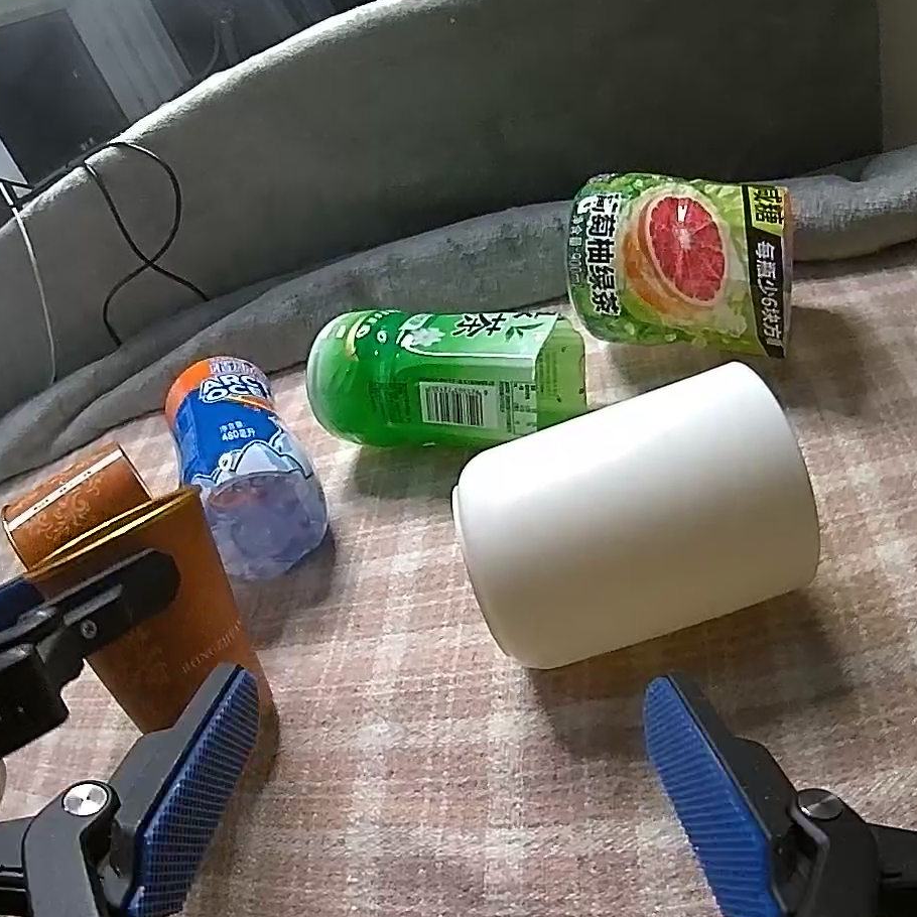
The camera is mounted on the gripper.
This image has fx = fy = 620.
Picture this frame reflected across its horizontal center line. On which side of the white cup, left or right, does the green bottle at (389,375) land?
left

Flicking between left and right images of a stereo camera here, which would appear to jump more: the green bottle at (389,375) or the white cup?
the white cup

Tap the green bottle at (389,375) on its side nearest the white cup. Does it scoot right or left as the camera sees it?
left

